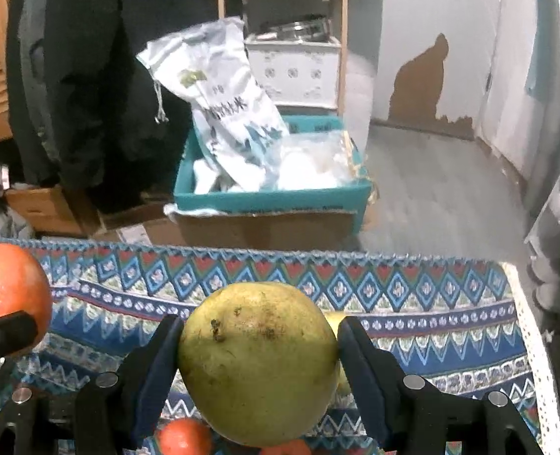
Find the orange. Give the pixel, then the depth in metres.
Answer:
[7, 288], 0.102 metres

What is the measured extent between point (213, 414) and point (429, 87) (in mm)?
1747

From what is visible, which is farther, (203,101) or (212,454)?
(203,101)

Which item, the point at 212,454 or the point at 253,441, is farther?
the point at 212,454

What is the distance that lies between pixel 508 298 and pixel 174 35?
0.655 metres

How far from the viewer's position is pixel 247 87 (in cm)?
59.7

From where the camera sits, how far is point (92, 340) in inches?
10.99

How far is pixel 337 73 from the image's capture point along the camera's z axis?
2.142 feet

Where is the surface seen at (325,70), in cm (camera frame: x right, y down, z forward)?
(11.2, -37.0, 65.1)

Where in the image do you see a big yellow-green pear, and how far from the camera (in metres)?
(259, 365), 0.089 metres

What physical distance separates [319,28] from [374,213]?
63.3cm

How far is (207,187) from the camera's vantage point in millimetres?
575

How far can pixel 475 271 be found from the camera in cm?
33.7

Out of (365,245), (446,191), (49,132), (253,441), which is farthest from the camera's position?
(446,191)

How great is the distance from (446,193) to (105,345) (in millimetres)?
1272

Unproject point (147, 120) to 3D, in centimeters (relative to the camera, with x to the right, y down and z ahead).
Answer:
(-28.3, -23.5, 59.2)

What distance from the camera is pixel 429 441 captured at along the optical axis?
4.9cm

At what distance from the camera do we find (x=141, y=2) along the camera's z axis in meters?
0.434

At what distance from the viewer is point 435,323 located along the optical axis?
0.315 metres
